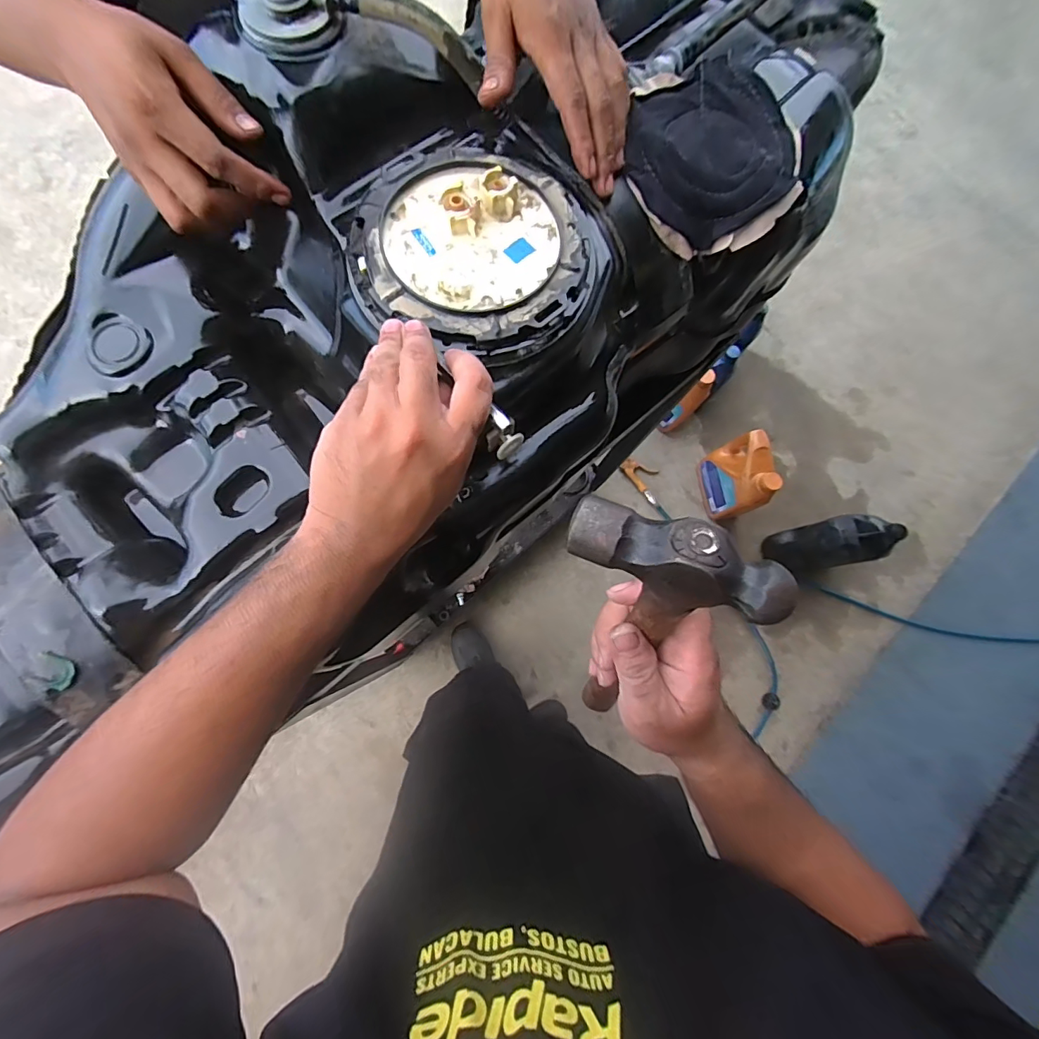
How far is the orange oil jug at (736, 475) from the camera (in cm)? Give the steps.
Edges: (701, 491), (774, 462)
Real span ~ 23.2 cm
Apparent span = sqrt((774 - 701)**2 + (491 - 462)**2) = 79 px
Focal length ~ 470 px
Depth = focal length * real span / apparent span = 470 * 23.2 / 79 = 138.0 cm
